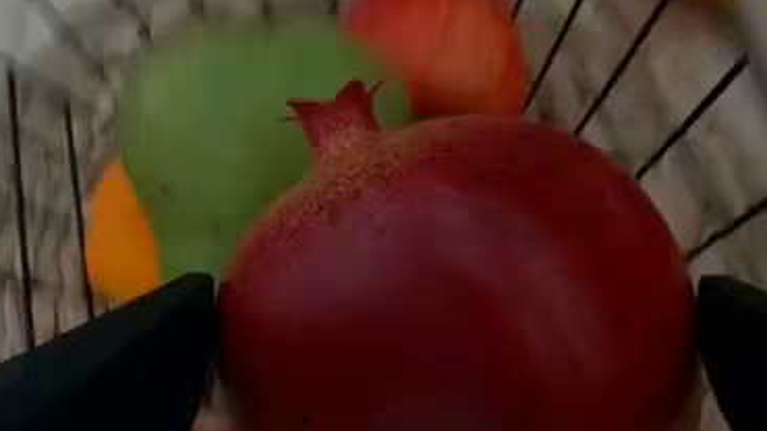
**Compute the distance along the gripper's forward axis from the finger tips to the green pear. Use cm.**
About 7.0 centimetres.

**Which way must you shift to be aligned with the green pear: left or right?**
From what I can see, left.

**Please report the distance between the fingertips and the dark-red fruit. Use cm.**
Around 2.7 centimetres to the dark-red fruit.

